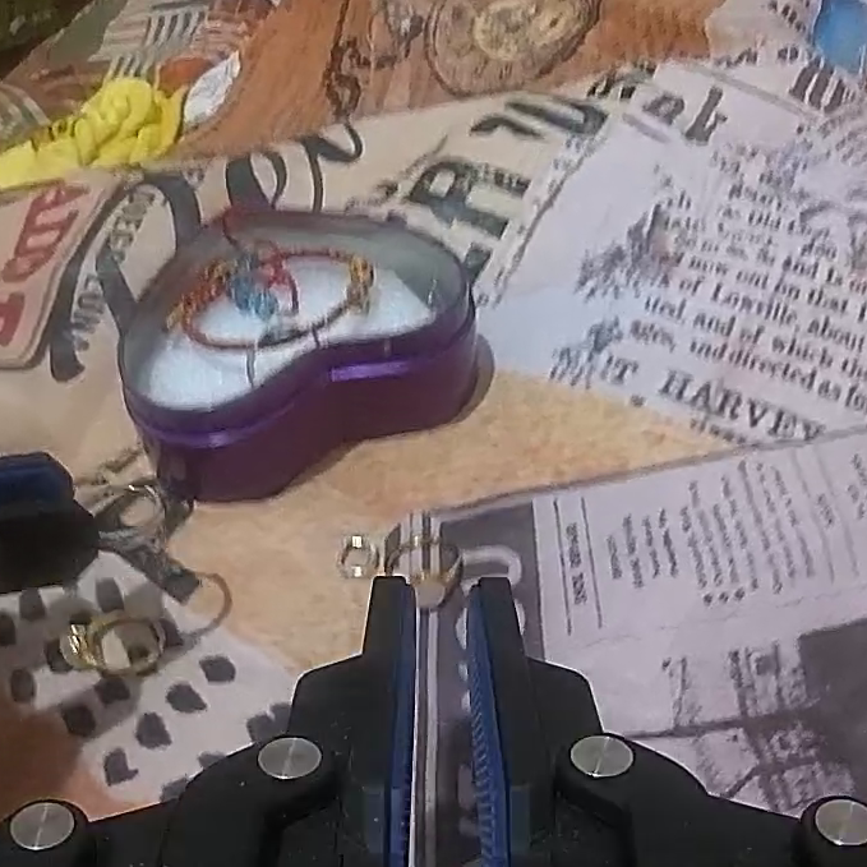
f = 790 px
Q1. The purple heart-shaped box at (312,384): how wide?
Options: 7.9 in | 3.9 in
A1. 3.9 in

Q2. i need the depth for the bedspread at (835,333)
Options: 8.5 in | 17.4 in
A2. 8.5 in

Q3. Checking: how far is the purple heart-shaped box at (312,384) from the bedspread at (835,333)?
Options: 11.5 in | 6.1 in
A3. 6.1 in

